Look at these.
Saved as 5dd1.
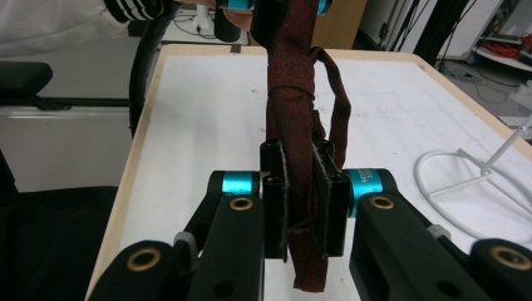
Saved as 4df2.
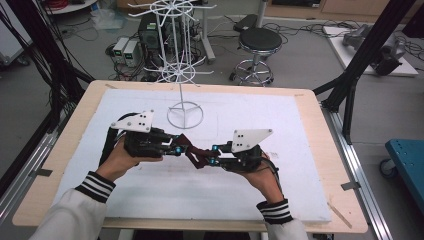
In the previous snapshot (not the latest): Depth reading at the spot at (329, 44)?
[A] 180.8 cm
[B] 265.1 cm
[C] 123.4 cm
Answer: [A]
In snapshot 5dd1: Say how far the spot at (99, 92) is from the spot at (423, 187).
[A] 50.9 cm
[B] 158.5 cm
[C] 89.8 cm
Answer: [B]
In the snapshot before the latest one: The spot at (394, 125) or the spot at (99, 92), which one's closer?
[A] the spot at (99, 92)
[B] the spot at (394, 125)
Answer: [B]
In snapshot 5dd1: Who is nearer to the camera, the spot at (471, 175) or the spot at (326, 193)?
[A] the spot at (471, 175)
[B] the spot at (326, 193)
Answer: [B]
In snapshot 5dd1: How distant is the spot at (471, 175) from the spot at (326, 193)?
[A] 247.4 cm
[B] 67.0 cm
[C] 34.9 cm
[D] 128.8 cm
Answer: [C]
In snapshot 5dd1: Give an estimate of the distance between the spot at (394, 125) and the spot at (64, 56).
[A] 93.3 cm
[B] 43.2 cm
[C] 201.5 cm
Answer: [C]
